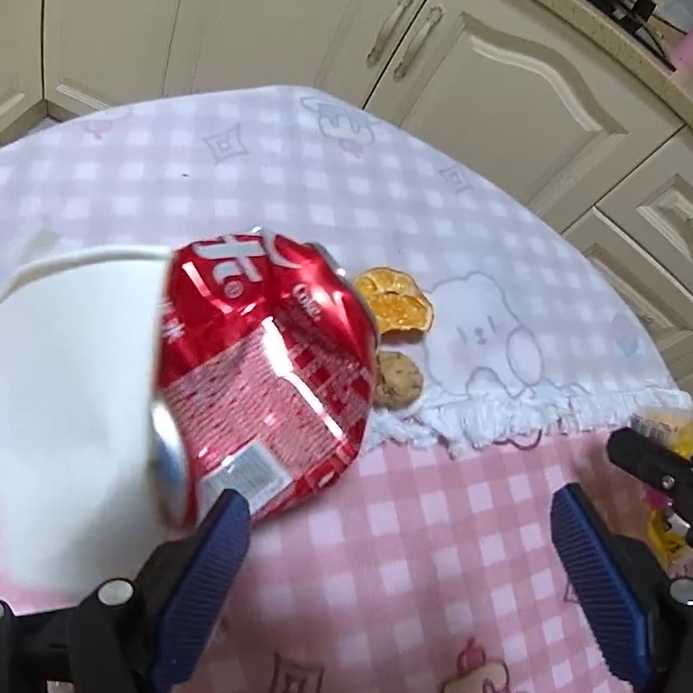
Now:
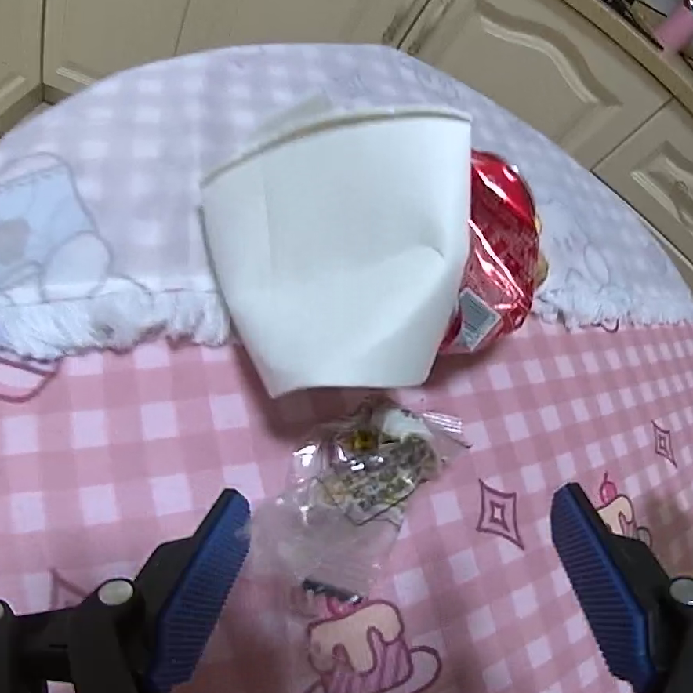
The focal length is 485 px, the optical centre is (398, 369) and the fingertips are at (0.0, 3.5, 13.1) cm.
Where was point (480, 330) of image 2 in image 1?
[261, 495]
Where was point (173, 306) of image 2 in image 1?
out of view
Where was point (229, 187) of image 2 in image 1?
out of view
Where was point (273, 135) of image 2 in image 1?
[15, 274]
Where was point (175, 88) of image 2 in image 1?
[21, 176]
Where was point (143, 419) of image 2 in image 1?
out of view
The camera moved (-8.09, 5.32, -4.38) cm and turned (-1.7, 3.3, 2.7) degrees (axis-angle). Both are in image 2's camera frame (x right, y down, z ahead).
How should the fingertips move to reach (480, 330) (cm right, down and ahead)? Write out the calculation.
Same point in image 1: (261, 495)
Lens distortion: small
With the camera's turn undone = (261, 495) rotated by (1.7, -3.3, -2.7) degrees = (237, 489)
Disparity in x = 237 - 480 = -243 px
Pixels from centre = 237 - 398 = -161 px
Depth = (focal length * move right - pixels from centre * move ahead) / disparity = (485 * (-8.09) - (-161) * (-4.38)) / (-243) = (-3923.65 - 705.18) / (-243) = -4628.83 / (-243) = 19.0 cm
Right of the camera = (x - centre x) * depth / focal length = (480 - 398) * 19.0 / 485 = 3.2 cm
Down from the camera = (y - centre y) * depth / focal length = (330 - 369) * 19.0 / 485 = -1.5 cm
From the fingertips = (right, down, depth) - fingertips = (3.2, -1.5, 19.0) - (0.0, 3.5, 13.1) = (3.2, -5.0, 5.9) cm
Is that point where the fingertips would close? no
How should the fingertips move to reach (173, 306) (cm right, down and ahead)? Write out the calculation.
Same point in image 1: out of view, so can't triangulate
Depth: about 15.4 cm
Right of the camera: about -7.8 cm
Down from the camera: about -2.2 cm
From the fingertips = (right, down, depth) - fingertips = (-7.8, -2.2, 15.4) - (0.0, 3.5, 13.1) = (-7.8, -5.7, 2.3) cm
Is that point where the fingertips would close? no
